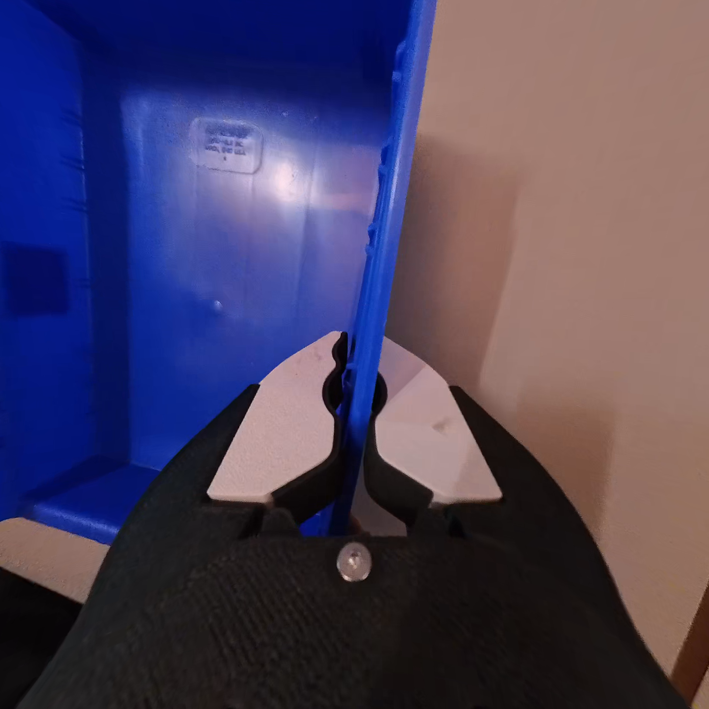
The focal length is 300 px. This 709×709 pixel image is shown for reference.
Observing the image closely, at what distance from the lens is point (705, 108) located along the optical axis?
5.80 inches

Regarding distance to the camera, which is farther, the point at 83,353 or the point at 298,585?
the point at 83,353

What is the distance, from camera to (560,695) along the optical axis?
3.8 cm

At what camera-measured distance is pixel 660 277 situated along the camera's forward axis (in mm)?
161

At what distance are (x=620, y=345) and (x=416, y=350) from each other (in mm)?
114

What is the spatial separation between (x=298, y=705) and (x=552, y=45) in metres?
0.27

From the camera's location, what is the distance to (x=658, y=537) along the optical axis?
180 millimetres

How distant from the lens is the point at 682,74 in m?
0.15

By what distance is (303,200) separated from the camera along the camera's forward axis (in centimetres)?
17.6

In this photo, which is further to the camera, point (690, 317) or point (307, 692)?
point (690, 317)

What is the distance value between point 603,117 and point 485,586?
0.23 meters

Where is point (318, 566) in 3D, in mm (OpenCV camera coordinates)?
(-6, 35, 49)

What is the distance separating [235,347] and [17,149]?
145 millimetres

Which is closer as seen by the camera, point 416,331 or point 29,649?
point 416,331

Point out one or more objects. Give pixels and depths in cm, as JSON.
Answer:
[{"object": "empty blue plastic bin", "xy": [237, 237], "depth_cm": 18.3}]

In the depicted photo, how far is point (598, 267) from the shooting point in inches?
6.58

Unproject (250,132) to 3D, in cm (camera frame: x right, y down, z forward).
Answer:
(-6.0, -12.7, 17.0)

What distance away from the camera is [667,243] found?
0.520 ft
